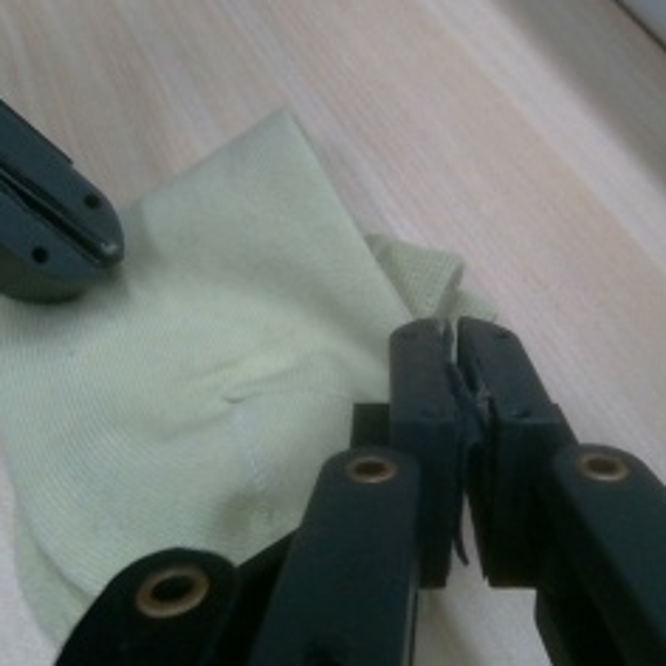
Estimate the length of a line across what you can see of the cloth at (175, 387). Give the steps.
Physical span ≈ 7.6 cm
Opposite edges: (14, 484), (379, 265)
Span in the image = √((379 − 14)² + (484 − 265)²) = 426 px
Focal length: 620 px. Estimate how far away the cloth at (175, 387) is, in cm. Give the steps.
Distance from the camera = focal length × physical span ÷ span in the image = 620 × 7.6 ÷ 426 = 11.1 cm
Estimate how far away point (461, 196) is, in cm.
15.2
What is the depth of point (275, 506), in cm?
9.9
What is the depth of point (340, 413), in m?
0.103
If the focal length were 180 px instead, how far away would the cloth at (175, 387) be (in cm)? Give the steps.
Distance from the camera = focal length × physical span ÷ span in the image = 180 × 7.6 ÷ 426 = 3.2 cm
